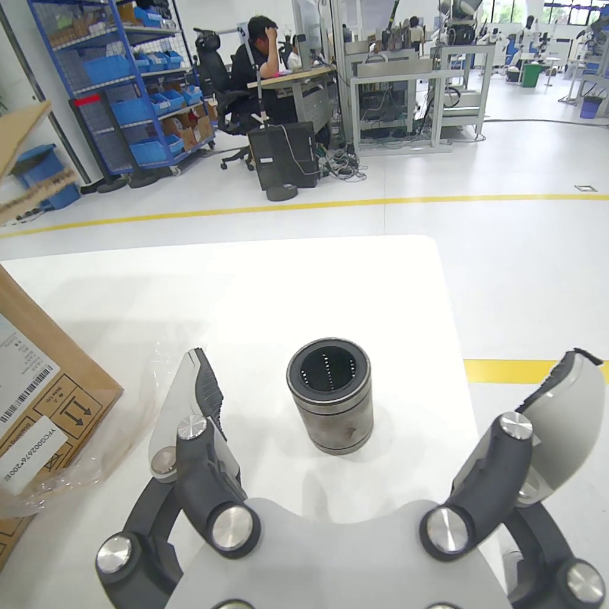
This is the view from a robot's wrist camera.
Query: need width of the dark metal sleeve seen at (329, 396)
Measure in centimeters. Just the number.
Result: 4.6
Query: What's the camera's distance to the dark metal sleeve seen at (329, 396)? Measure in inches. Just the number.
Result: 6.5
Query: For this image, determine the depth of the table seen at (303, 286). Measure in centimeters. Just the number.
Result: 35.9
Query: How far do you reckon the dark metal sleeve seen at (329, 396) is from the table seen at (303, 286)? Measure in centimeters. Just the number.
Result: 21.3
